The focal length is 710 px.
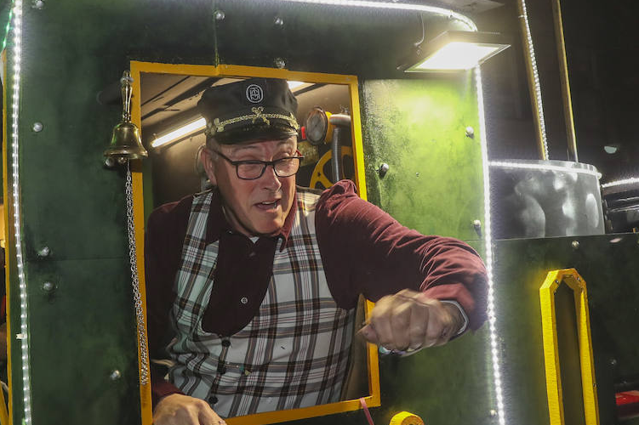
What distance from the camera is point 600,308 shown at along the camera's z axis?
3.68 m

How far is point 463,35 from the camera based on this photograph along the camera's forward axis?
9.38ft

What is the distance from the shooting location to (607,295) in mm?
3719

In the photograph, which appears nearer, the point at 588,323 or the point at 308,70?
the point at 308,70

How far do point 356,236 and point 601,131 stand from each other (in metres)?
15.1

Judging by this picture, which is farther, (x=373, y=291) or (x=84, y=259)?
(x=373, y=291)

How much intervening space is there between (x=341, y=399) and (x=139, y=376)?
2.74 ft

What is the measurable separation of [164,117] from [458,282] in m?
1.25

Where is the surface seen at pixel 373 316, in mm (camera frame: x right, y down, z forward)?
(169, 342, 2438)

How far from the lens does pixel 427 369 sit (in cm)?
312

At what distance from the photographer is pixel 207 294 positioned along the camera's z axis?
2.67 meters

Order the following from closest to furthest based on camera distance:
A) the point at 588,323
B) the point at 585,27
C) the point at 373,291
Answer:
the point at 373,291 → the point at 588,323 → the point at 585,27

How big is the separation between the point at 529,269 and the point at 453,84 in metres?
0.92

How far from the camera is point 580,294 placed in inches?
140

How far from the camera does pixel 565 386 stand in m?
3.46

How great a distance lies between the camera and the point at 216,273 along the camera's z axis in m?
2.68

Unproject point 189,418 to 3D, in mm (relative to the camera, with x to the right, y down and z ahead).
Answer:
(-444, 696, 2423)

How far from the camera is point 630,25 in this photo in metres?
15.8

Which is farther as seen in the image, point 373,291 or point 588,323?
point 588,323

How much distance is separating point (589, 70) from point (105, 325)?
16.0 m

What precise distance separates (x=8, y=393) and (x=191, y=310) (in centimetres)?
70

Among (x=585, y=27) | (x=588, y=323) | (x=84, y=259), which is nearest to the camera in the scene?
(x=84, y=259)

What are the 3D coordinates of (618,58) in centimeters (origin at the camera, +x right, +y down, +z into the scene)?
(642, -339, 1635)
